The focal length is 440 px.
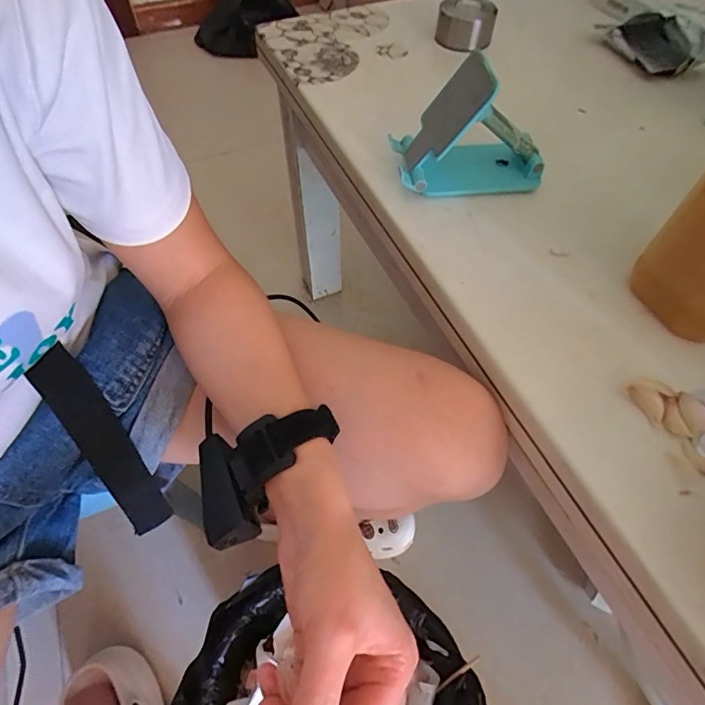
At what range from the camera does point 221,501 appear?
0.29m

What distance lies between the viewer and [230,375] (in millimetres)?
293

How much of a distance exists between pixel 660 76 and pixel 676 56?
0.093 feet

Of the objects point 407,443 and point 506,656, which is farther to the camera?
point 506,656

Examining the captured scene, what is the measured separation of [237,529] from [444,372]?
0.565 ft

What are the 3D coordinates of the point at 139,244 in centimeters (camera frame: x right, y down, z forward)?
(-13.3, -6.7, 27.4)

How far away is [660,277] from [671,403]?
0.10 metres

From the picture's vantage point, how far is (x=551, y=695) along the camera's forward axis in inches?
22.76

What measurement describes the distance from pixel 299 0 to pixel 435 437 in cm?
200.1

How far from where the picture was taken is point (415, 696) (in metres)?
0.38

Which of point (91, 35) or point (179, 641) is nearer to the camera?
point (91, 35)

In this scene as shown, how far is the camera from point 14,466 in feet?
0.95

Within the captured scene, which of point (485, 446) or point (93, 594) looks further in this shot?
point (93, 594)

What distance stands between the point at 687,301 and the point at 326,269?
650 millimetres

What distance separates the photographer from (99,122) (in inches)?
8.03

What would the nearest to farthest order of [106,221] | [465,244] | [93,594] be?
[106,221] < [465,244] < [93,594]

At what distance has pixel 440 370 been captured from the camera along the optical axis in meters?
0.31

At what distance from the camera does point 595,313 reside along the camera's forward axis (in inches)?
12.69

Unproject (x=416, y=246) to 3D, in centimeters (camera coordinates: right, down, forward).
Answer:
(5.1, -8.5, 35.3)

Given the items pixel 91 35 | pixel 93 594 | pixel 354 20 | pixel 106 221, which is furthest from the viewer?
pixel 93 594

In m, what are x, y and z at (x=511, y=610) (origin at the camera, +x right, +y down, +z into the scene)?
(0.230, 0.372, 0.635)

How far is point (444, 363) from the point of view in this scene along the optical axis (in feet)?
1.03

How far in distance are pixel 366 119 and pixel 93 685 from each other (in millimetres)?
709
